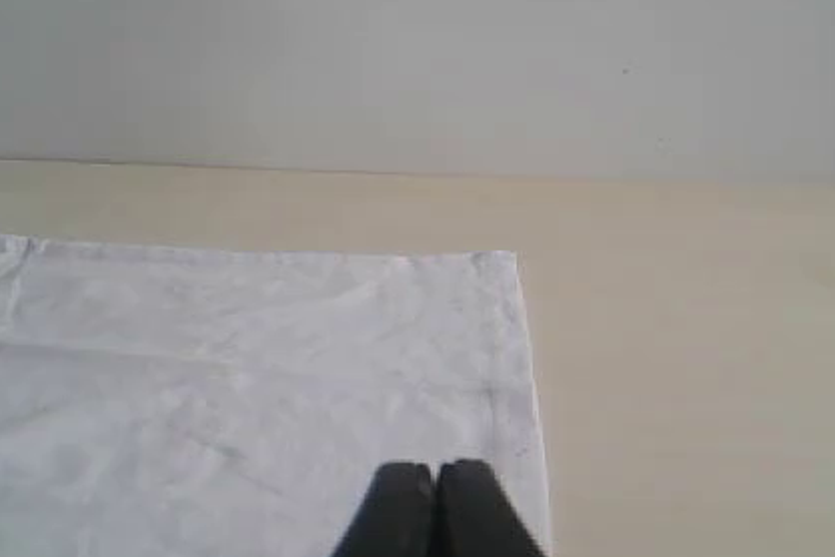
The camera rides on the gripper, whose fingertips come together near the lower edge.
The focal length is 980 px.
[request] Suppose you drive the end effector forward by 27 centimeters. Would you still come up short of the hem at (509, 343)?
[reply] yes
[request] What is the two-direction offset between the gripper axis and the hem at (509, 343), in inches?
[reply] 1.8 inches right, then 5.6 inches down
